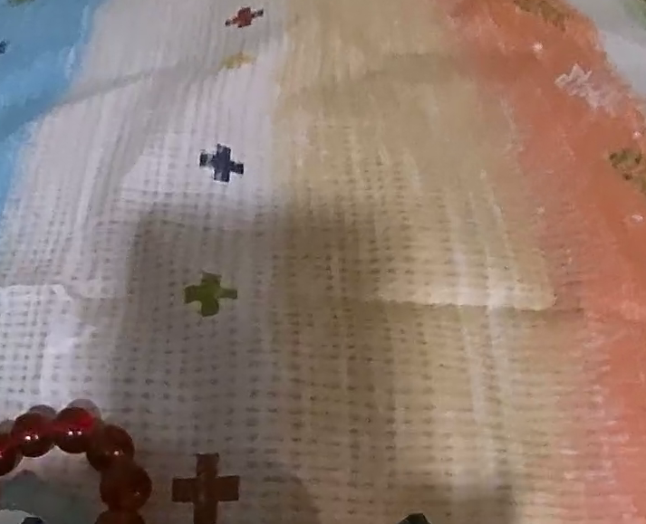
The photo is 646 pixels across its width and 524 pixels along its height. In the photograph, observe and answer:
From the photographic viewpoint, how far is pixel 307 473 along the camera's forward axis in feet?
0.449

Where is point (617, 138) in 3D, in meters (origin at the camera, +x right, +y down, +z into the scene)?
(0.144, -0.067, 0.243)

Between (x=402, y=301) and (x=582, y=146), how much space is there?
13.2 centimetres

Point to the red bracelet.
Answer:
(117,522)

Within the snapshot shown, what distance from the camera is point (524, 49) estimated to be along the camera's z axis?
278mm

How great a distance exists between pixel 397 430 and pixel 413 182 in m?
0.093

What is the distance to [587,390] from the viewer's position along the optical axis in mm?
161

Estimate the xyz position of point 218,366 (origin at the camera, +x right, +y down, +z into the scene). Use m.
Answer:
(-0.029, 0.029, 0.152)

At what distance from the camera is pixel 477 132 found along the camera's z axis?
0.737ft

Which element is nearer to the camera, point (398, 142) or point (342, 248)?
point (342, 248)

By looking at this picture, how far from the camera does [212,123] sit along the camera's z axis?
0.208 metres

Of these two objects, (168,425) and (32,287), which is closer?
(168,425)

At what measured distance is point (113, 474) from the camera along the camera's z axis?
0.411ft

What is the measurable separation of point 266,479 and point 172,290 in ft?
0.211

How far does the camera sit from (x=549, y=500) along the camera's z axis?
0.140 meters

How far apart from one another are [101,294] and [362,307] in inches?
3.16

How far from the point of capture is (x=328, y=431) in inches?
5.68

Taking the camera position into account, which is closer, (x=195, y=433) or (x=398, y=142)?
(x=195, y=433)
